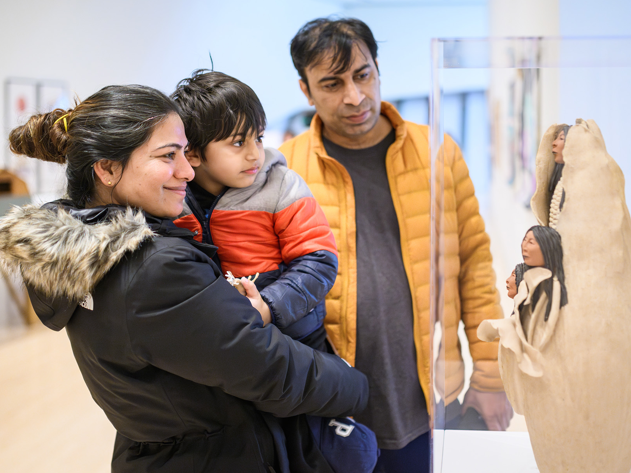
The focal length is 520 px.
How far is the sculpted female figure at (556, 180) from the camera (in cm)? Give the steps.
Endpoints: (563, 126), (555, 228)
Actual span: about 16.7 cm
Span in pixels = sqrt((563 - 555)^2 + (228 - 126)^2) = 102 px
Depth = focal length * actual span / span in pixels = 520 * 16.7 / 102 = 85.1 cm
